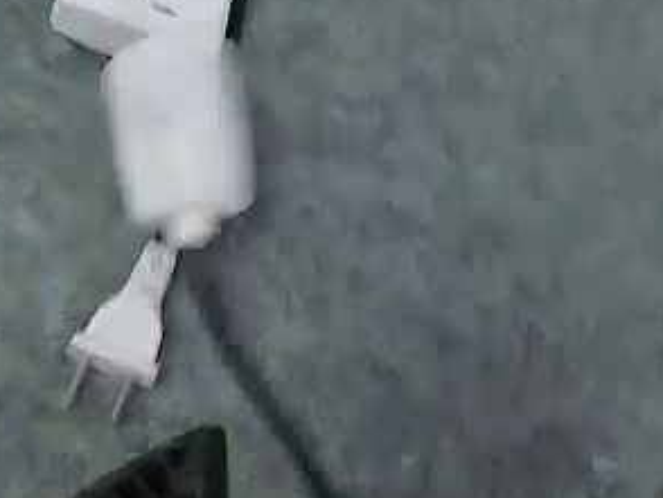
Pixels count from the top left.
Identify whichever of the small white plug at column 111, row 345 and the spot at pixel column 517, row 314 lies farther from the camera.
That's the spot at pixel column 517, row 314.
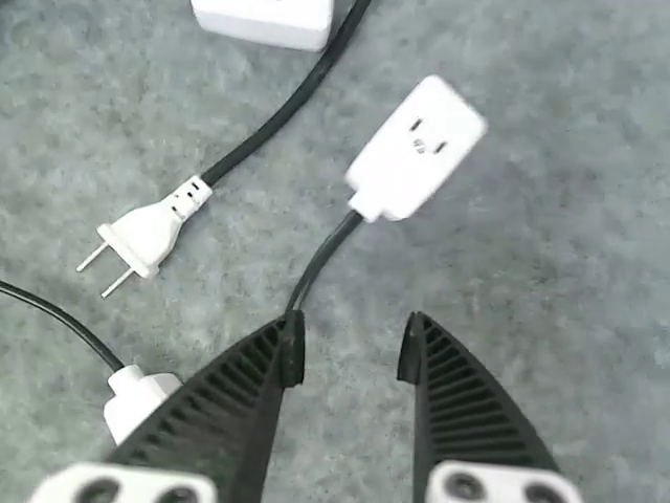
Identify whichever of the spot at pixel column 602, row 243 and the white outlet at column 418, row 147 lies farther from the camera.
That's the spot at pixel column 602, row 243.
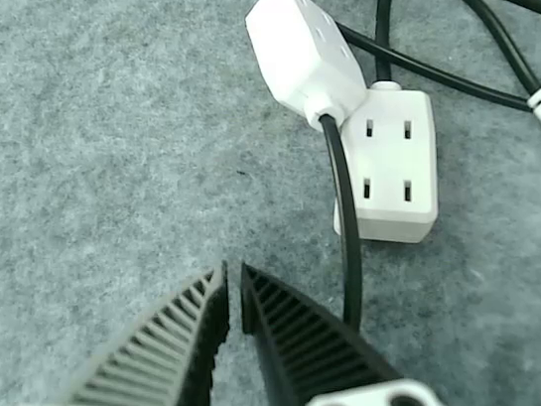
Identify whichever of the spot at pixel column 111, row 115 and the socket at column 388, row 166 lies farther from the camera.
That's the spot at pixel column 111, row 115.
